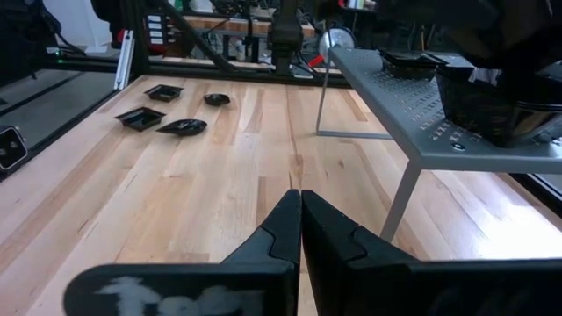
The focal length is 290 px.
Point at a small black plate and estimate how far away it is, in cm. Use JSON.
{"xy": [184, 127], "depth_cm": 48.7}
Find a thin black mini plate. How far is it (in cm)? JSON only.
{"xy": [164, 92], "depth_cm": 61.6}
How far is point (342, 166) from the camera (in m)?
0.44
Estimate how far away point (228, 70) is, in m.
0.75
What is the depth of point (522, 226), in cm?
35.7
